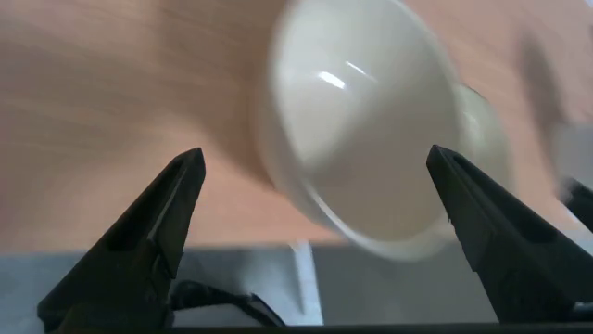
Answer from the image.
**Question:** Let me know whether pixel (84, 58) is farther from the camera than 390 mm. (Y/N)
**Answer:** N

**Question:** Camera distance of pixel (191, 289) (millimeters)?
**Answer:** 709 mm

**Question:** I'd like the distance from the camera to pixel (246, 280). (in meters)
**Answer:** 0.959 m

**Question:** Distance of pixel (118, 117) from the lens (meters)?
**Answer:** 0.177 m

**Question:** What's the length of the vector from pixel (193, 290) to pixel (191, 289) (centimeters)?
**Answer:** 0.6 cm

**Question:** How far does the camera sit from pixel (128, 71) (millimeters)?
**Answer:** 179 mm

